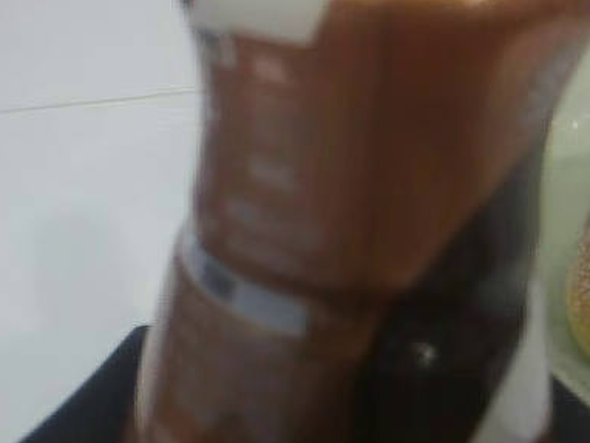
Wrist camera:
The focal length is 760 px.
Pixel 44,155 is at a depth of forty-two centimetres.
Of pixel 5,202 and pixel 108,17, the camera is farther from pixel 108,17.
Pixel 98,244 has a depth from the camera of thirty-eight centimetres.
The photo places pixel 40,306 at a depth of thirty-six centimetres.
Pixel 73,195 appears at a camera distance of forty centimetres.
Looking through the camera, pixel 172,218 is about thirty-eight centimetres away.
